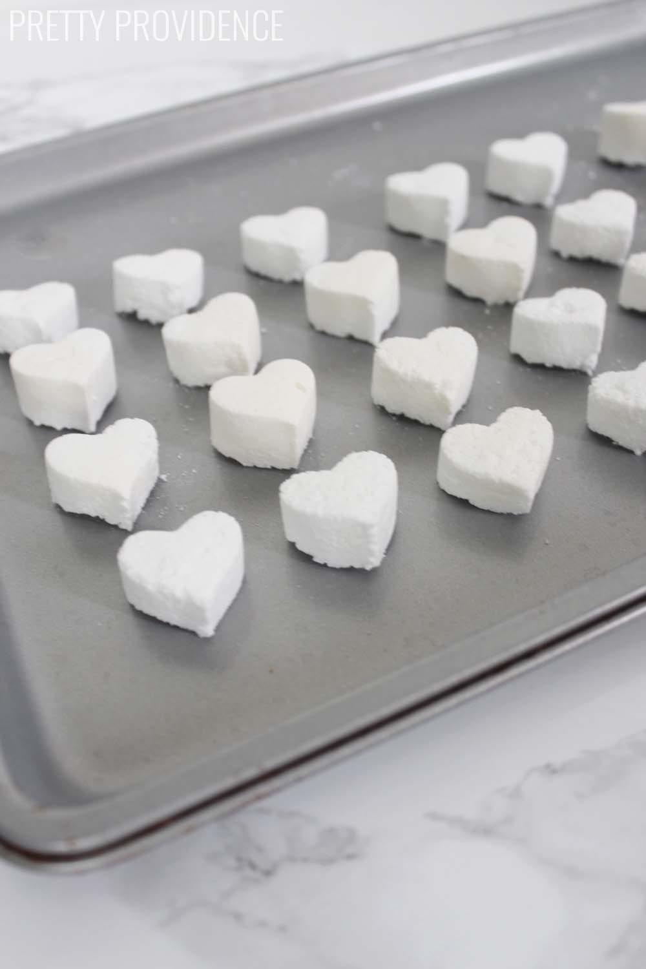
- How wide is the white heart shaped tablet at <185, 571>, for grasping purposes?
- The real-world width of the white heart shaped tablet at <185, 571> is close to 1.1 inches.
